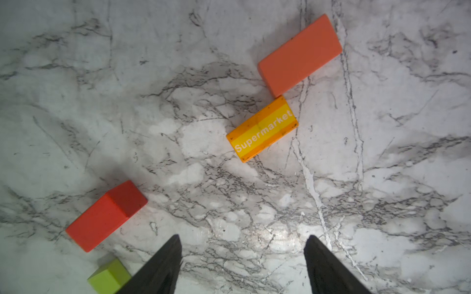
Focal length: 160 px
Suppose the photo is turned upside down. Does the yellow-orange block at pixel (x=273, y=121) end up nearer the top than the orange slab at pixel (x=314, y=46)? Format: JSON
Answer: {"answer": "yes"}
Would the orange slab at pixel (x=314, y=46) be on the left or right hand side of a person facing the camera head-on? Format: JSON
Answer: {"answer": "left"}
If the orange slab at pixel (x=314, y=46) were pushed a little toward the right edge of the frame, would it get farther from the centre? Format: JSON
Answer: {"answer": "yes"}
